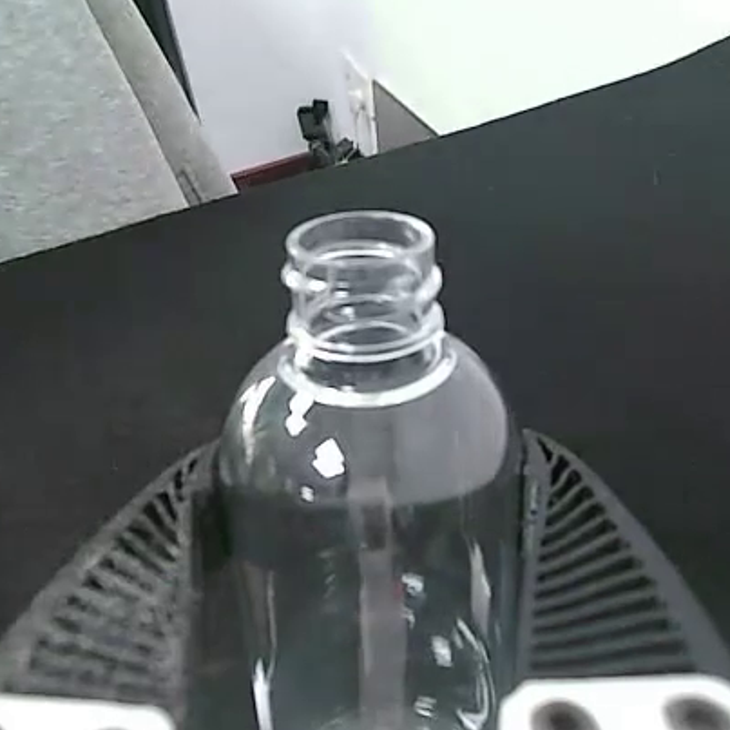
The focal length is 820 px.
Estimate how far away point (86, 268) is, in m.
0.43
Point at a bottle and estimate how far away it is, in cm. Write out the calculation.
Pixel: (370, 482)
Endpoints: (220, 488), (520, 488)
Size in the image = 520 − 220 = 300 px
Real size ≈ 4.3 cm
Distance from the camera = focal length × real size / size in the image = 820 × 4.3 / 300 = 11.8 cm
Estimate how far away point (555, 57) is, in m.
0.73
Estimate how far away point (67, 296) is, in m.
0.42
